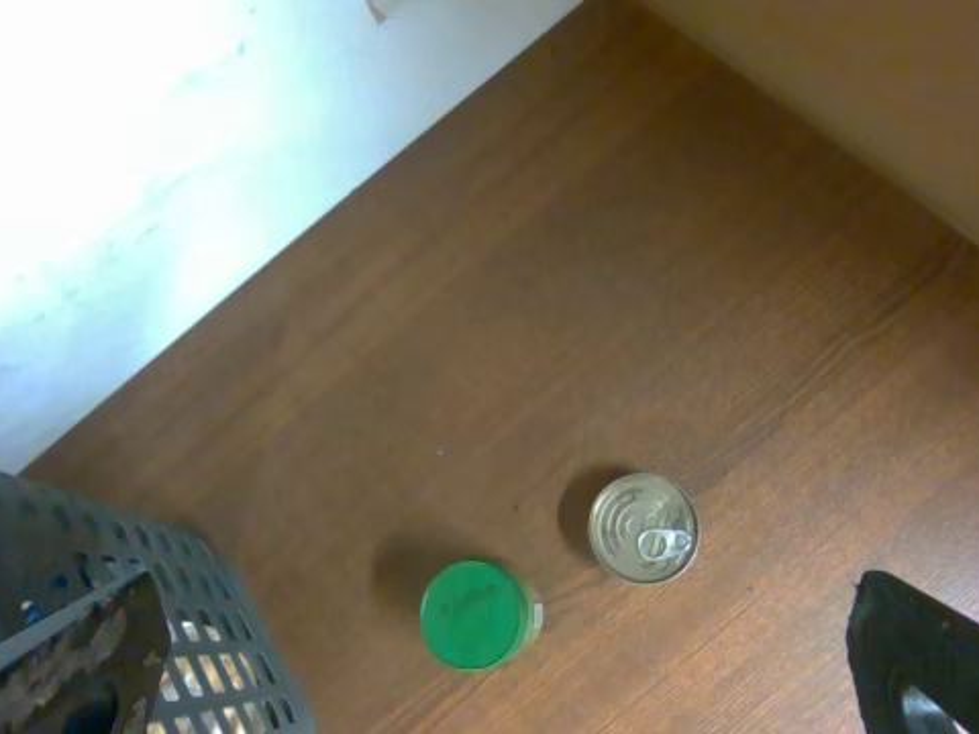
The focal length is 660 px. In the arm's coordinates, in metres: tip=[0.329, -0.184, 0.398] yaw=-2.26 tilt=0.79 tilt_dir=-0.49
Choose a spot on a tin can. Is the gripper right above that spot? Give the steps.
Tin can: at (643, 533)
Spot straight below the gripper: (628, 599)
Gap right in the picture: about 0.013 m
Gap up in the picture: about 0.043 m
Picture right, in the arm's axes = (cos(yaw), sin(yaw)) = (cos(-2.26), sin(-2.26)) = (-0.636, -0.772)
Picture up, in the arm's axes = (-sin(yaw), cos(yaw)) = (0.772, -0.636)
Move = gap right * picture right + gap up * picture up = 0.013 * (-0.636, -0.772) + 0.043 * (0.772, -0.636) = (0.025, -0.037) m
New position = tip + move = (0.329, -0.184) + (0.025, -0.037) = (0.354, -0.221) m
Distance to move = sqrt(0.025^2 + (-0.037)^2) = 0.045 m
Lined up (within 0.02 m)? 0.045 >= 0.02, so no
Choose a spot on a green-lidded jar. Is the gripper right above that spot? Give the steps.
Green-lidded jar: at (480, 614)
Spot straight below the gripper: (628, 599)
Gap right in the picture: about -0.088 m
Gap up in the picture: about -0.009 m
Picture right, in the arm's axes = (cos(yaw), sin(yaw)) = (cos(-2.26), sin(-2.26)) = (-0.636, -0.772)
Picture up, in the arm's axes = (-sin(yaw), cos(yaw)) = (0.772, -0.636)
Move = gap right * picture right + gap up * picture up = -0.088 * (-0.636, -0.772) + (-0.009) * (0.772, -0.636) = (0.049, 0.074) m
New position = tip + move = (0.329, -0.184) + (0.049, 0.074) = (0.378, -0.110) m
Distance to move = sqrt(0.049^2 + 0.074^2) = 0.089 m
Lined up (within 0.02 m)? 0.089 >= 0.02, so no
